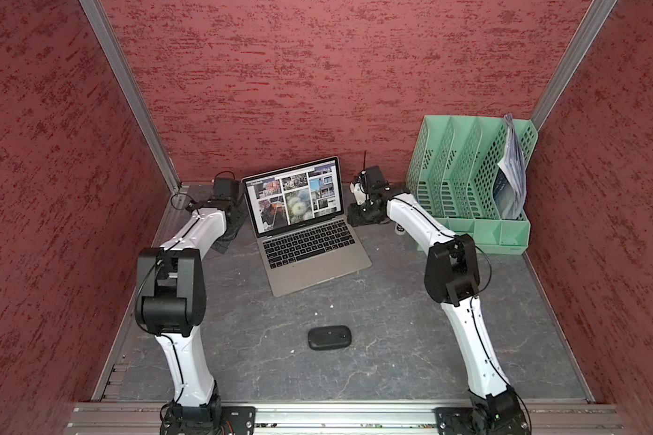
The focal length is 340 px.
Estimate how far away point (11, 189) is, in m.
0.612
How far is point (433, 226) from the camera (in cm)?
70.6
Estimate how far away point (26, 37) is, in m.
0.639
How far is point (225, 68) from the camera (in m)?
0.929
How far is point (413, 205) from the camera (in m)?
0.766
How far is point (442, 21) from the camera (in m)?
0.838
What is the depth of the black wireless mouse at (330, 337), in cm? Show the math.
Real size ~ 11.3 cm
Opposite edges: (308, 337), (352, 337)
Apparent size = 352 - 308 = 44 px
Distance = focal length * real size / apparent size = 340 * 11.3 / 44 = 87.3 cm
